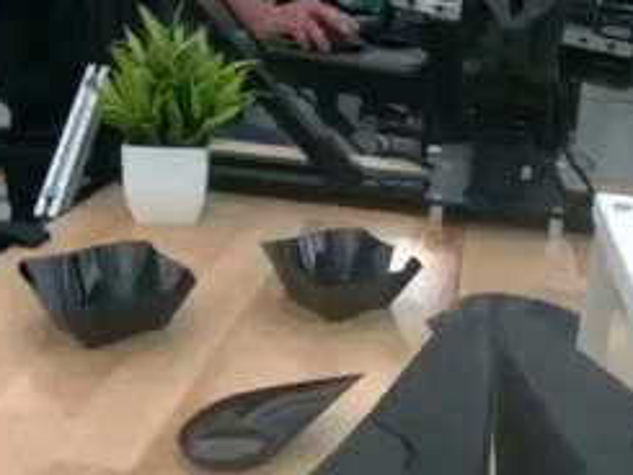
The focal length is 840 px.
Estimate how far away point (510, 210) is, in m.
0.739
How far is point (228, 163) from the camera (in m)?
0.798
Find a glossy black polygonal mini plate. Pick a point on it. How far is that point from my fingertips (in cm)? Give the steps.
Where the fingertips would meet: at (495, 345), depth ≈ 10.9 cm
Glossy black polygonal mini plate: at (114, 287), depth ≈ 49.8 cm
Ahead = object depth - fingertip depth = 49.8 - 10.9 = 38.9 cm
Right of the fingertips ≈ -18.7 cm
Down from the fingertips ≈ 3.2 cm
Total distance = √(ahead² + right² + down²) = √(38.9² + (-18.7)² + 3.2²) = 43.3 cm
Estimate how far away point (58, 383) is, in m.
0.446
